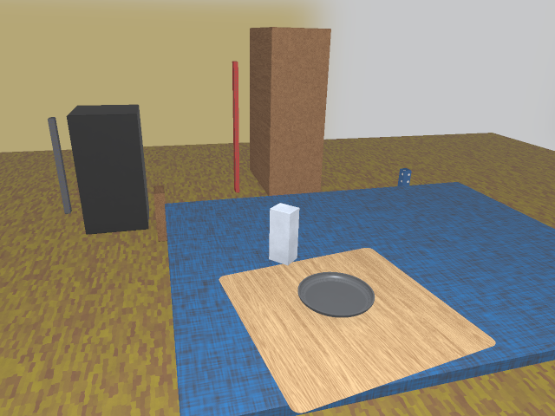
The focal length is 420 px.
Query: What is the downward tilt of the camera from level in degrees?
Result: 22
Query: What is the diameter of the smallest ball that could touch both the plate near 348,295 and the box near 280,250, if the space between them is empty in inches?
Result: 3.4
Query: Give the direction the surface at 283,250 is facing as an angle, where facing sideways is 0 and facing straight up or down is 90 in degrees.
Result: 0
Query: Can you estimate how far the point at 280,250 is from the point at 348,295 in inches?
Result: 8.2
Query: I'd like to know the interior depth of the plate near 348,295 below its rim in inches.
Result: 0.6
